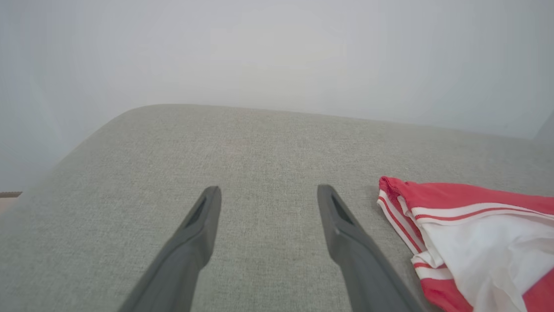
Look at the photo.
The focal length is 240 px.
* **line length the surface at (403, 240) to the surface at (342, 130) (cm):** 20.2
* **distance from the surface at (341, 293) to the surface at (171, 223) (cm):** 15.9
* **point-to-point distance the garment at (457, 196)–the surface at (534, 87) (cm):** 60.8
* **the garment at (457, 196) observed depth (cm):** 23.4
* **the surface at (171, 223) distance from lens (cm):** 22.6
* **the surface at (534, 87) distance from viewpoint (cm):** 57.2
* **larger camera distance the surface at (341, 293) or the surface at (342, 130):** surface at (342, 130)
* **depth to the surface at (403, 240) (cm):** 22.3
